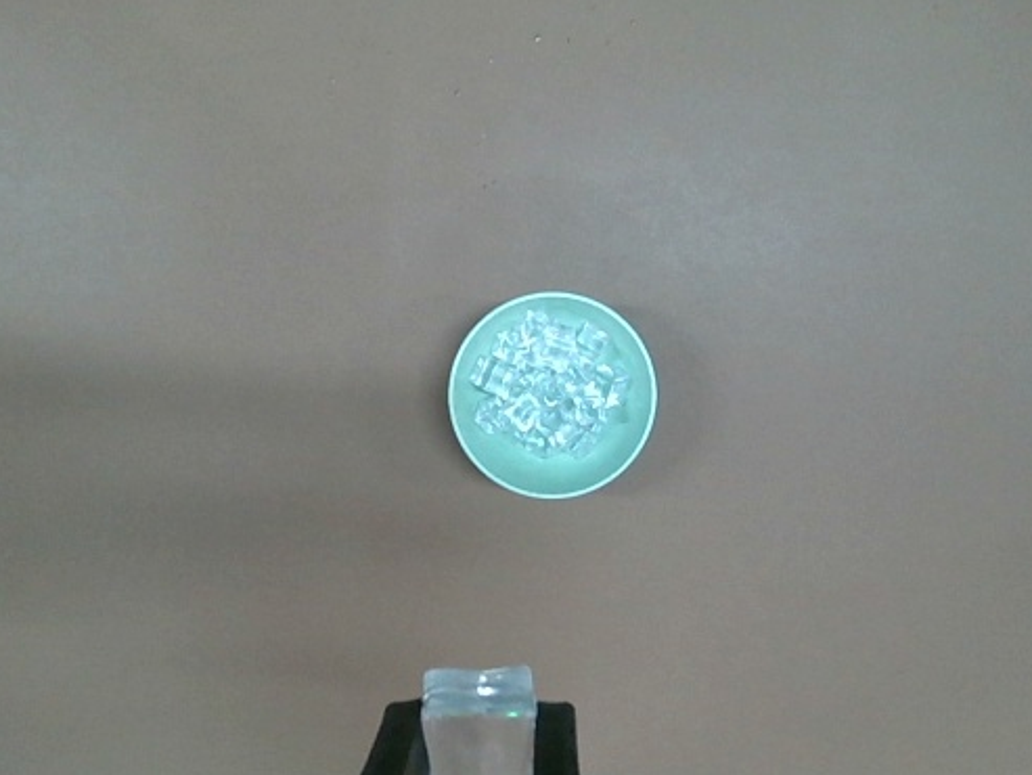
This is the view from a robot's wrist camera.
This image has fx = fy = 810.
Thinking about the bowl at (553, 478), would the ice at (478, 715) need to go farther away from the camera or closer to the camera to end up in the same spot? Farther.
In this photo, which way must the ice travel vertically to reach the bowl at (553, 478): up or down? Up.
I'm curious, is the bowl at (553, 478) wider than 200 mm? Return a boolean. False
